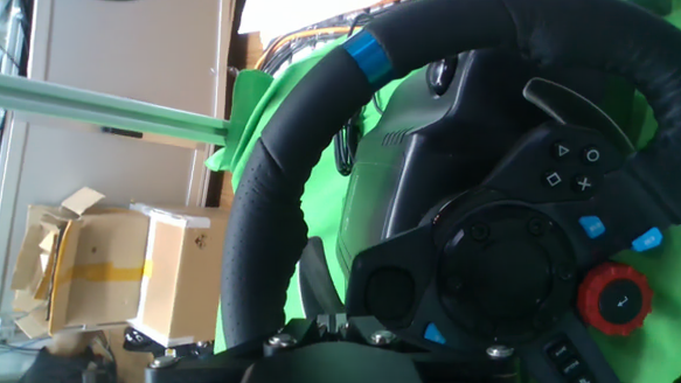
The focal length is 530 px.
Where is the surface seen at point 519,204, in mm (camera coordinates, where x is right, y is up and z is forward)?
(85, -6, 250)

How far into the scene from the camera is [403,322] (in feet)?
0.79

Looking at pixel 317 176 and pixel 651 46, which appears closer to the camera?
pixel 651 46

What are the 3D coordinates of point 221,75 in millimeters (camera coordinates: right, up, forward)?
(-473, 461, 2087)

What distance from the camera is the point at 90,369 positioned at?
2402mm

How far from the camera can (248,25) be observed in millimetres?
705

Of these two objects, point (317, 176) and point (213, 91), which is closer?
point (317, 176)

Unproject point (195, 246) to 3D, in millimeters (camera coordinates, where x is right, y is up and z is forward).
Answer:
(-464, -177, 1696)

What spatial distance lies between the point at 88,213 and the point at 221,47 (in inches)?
32.04

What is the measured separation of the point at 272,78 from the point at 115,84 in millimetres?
1387

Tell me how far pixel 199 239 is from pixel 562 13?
1592 mm

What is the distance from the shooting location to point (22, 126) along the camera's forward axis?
5.515ft

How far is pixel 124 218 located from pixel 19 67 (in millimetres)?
570

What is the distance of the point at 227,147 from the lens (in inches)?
24.70

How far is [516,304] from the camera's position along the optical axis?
0.26m

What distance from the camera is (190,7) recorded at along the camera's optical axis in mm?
1971

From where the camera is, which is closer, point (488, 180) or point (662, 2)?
point (488, 180)

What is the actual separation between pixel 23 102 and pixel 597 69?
1.474 ft

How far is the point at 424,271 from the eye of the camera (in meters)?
0.25

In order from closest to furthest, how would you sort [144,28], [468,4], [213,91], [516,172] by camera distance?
[468,4], [516,172], [144,28], [213,91]

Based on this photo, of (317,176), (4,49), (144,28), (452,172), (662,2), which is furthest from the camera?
(144,28)

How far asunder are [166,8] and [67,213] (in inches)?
31.33

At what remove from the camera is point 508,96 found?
1.010 feet
